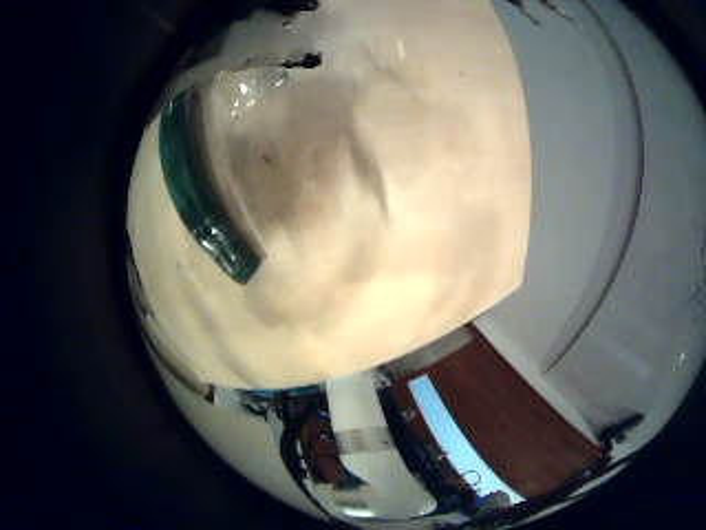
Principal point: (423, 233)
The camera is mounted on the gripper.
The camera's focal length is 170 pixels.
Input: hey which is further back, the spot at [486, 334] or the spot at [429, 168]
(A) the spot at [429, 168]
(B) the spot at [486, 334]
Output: (B) the spot at [486, 334]
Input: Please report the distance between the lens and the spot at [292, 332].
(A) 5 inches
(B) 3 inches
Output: (A) 5 inches
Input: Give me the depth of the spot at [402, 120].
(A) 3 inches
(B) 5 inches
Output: (B) 5 inches
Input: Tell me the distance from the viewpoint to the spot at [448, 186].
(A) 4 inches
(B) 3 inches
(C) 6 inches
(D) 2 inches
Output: (C) 6 inches
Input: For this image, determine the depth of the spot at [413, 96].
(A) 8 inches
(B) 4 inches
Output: (B) 4 inches
